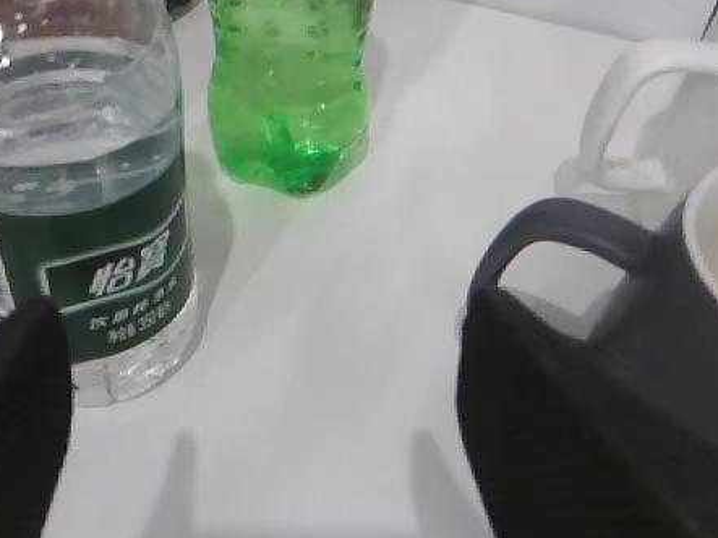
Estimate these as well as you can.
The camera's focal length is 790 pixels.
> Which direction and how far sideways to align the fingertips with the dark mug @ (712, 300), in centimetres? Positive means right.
8.2
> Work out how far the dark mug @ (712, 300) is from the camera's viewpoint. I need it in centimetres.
14.8
